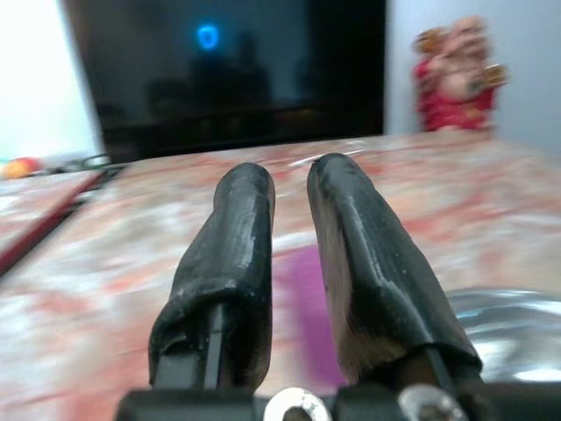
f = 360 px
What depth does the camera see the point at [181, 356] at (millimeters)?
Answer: approximately 67 mm
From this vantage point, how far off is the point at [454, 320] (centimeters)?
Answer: approximately 7.2 cm
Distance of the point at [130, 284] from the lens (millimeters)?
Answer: approximately 379 mm
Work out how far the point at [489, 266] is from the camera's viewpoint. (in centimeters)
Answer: approximately 34.6 cm
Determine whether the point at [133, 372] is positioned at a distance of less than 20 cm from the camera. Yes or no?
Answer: no
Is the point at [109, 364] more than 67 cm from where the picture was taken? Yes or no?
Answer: no
